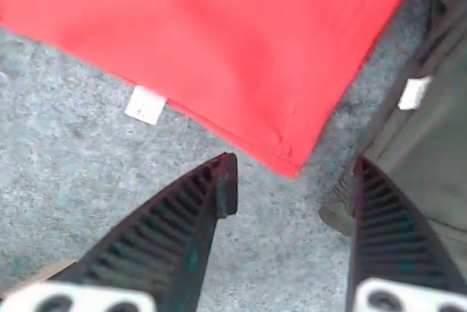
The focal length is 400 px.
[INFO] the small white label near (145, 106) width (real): 0.017 m
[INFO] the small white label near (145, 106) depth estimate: 0.210 m
